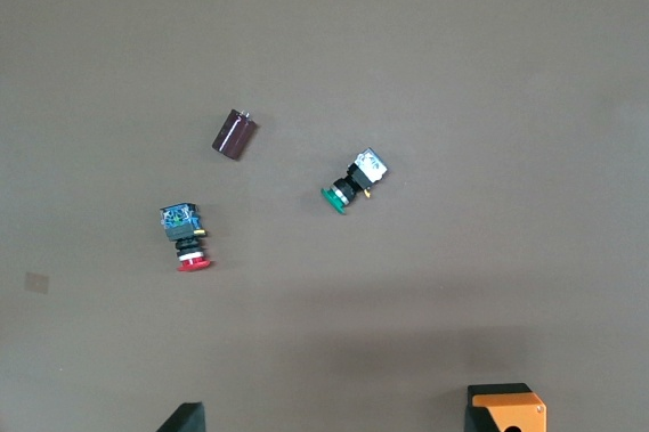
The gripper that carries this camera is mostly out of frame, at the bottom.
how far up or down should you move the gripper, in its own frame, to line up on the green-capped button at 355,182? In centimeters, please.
Move the gripper 10.2 centimeters up.
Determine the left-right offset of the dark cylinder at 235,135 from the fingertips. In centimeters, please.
About 13.9 centimeters left.
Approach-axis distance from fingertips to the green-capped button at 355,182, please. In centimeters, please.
It's 36.4 centimeters.
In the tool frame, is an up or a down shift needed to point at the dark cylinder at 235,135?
It's up.
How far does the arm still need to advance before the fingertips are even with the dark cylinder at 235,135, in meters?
Roughly 0.368 meters.
